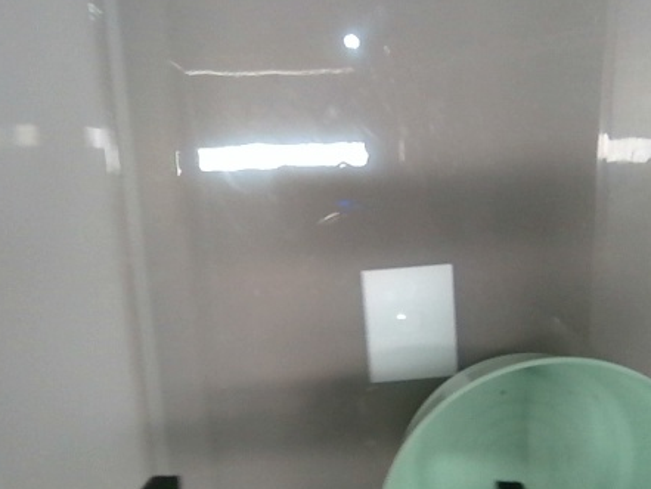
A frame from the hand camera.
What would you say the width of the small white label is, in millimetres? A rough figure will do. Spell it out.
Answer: Thirty-six millimetres
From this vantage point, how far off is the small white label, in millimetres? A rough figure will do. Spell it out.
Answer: Two hundred thirty-one millimetres
